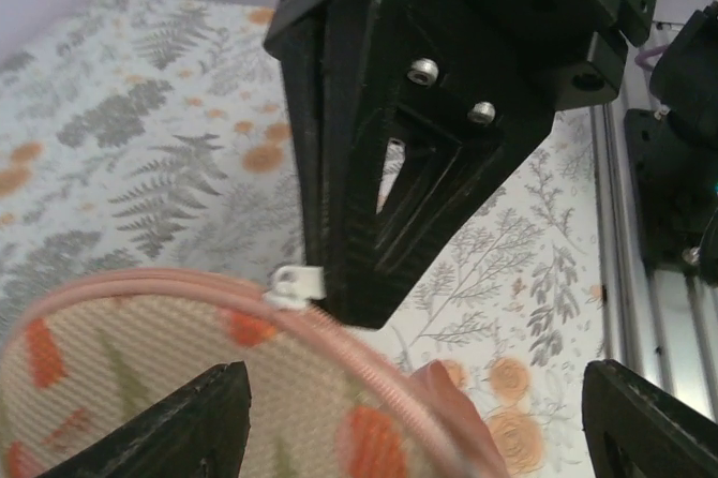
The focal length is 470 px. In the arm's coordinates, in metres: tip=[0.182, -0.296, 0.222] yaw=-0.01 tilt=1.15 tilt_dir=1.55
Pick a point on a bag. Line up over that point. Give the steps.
Bag: pixel (128, 332)
Where the gripper would land: (414, 401)
Error right in the image ~ -0.074 m
Error up in the image ~ 0.019 m
Image right, in the arm's axes = (cos(yaw), sin(yaw)) = (cos(-0.01), sin(-0.01)) = (1.000, -0.010)
Image up, in the arm's axes = (-sin(yaw), cos(yaw)) = (0.010, 1.000)
Move = error right * image right + error up * image up = -0.074 * (1.000, -0.010) + 0.019 * (0.010, 1.000) = (-0.074, 0.020) m
Target = tip + move = (0.182, -0.296) + (-0.074, 0.020) = (0.108, -0.276) m
Distance to move = sqrt((-0.074)**2 + 0.020**2) = 0.077 m
Lined up before moving (within 0.02 m)? 0.077 >= 0.02, so no
